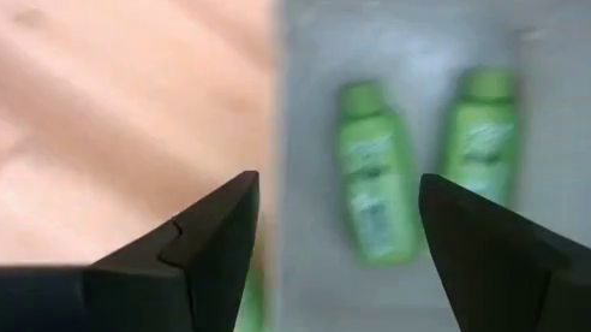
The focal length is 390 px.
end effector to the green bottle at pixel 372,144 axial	8.2 centimetres
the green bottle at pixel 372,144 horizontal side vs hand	right
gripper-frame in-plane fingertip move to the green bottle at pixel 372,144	right 2.4 centimetres; down 2.3 centimetres
